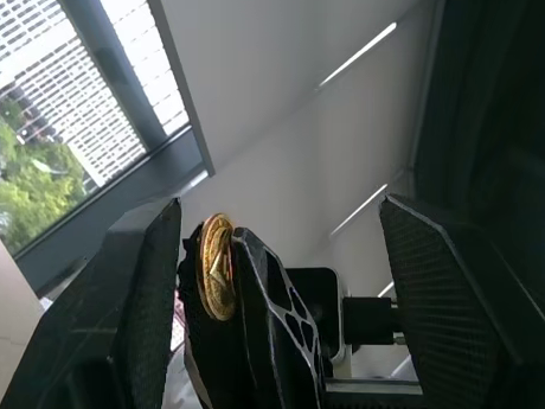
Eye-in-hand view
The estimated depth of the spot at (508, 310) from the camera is 6.6 cm.
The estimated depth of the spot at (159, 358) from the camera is 7.9 cm.
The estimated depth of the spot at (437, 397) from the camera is 8.1 cm.
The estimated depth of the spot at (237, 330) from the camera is 10.5 cm.
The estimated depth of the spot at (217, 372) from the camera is 10.6 cm.
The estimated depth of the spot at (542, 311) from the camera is 6.7 cm.
